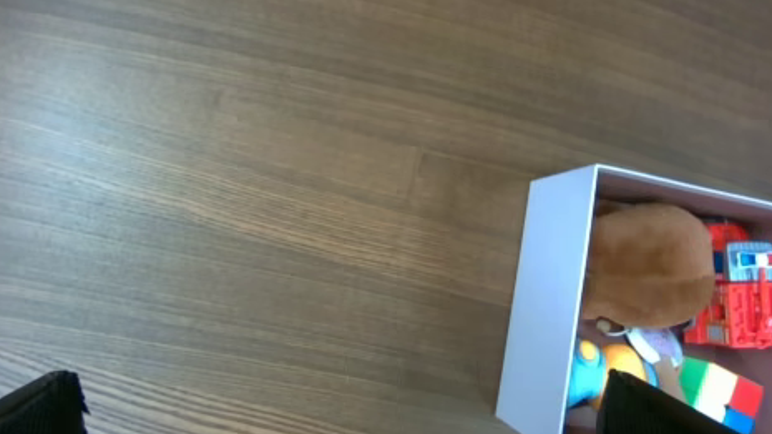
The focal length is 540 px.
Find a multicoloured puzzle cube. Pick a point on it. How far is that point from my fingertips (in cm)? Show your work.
Where the fingertips would meet: at (340, 398), depth ≈ 9.5 cm
Multicoloured puzzle cube: at (721, 394), depth ≈ 39.0 cm
Ahead = object depth - fingertip depth = 39.0 - 9.5 = 29.5 cm
Right of the fingertips ≈ 27.5 cm
Down from the fingertips ≈ 10.3 cm
Total distance = √(ahead² + right² + down²) = √(29.5² + 27.5² + 10.3²) = 41.6 cm
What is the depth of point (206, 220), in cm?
40.7
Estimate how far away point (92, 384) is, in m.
0.386
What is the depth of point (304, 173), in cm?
42.0
